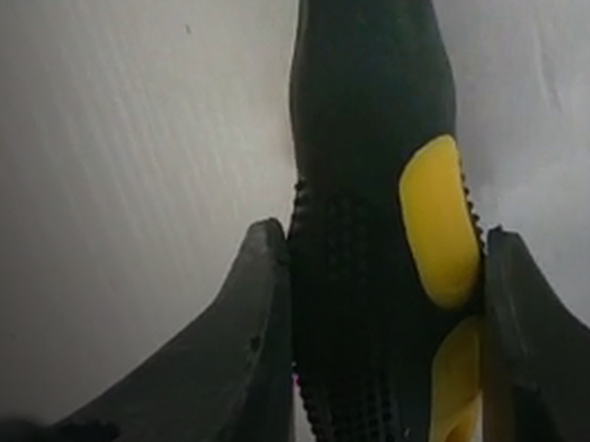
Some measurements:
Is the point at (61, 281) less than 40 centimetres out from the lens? Yes
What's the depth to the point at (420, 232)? Depth: 12.7 centimetres.
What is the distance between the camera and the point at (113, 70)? I'd say 16.1 centimetres.
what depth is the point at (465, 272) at It's about 13.2 centimetres away.
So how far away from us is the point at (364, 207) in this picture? It's roughly 12.7 centimetres from the lens.
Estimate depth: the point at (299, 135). Somewhere near 13.0 centimetres.
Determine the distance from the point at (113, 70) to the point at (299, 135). The distance is about 4.5 centimetres.
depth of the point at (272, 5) Somewhere near 14.8 centimetres.
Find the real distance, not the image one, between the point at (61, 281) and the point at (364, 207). Just about 8.5 centimetres.
